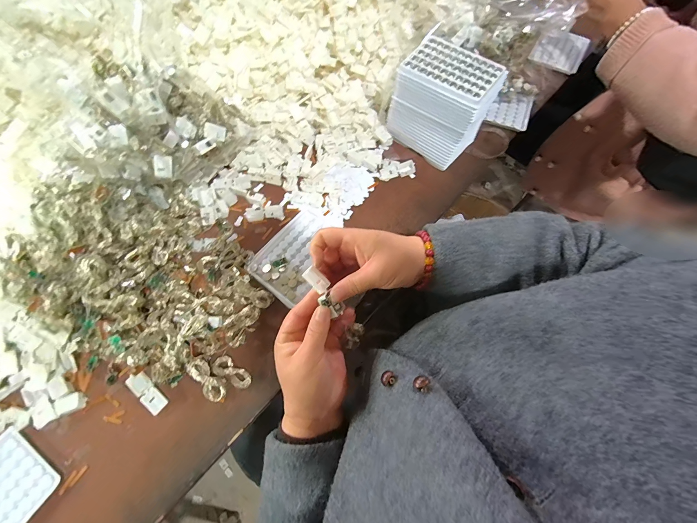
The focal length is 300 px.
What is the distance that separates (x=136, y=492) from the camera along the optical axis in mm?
330

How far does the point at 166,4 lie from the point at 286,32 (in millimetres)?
211

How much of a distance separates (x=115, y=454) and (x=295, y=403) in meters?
0.240

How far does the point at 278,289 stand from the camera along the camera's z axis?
403mm

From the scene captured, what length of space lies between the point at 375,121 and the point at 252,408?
1.557 feet

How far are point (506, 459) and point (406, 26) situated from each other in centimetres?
64.5

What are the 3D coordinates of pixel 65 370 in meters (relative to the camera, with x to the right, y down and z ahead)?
(-0.352, 0.136, 0.376)

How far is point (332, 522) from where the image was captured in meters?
0.239

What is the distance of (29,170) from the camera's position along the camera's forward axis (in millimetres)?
416

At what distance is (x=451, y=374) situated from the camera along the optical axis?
0.264 m

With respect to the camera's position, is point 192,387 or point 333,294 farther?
point 192,387

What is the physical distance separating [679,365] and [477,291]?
162 mm

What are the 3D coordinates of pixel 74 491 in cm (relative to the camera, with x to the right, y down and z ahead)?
(-30.3, 25.4, 33.4)

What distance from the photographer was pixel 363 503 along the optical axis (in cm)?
22.2

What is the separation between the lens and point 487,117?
0.560 metres

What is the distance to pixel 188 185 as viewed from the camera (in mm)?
456

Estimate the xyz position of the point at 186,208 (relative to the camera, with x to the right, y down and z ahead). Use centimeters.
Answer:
(-23.5, -7.6, 43.9)

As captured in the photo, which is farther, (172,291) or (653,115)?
(653,115)

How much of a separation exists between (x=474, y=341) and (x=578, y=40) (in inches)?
29.48

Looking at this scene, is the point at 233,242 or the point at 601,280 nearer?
the point at 601,280

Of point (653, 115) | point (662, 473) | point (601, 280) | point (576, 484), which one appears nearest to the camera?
point (662, 473)

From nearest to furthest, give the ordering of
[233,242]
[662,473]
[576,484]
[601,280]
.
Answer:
1. [662,473]
2. [576,484]
3. [601,280]
4. [233,242]

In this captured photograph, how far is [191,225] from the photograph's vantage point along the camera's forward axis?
43.9 cm
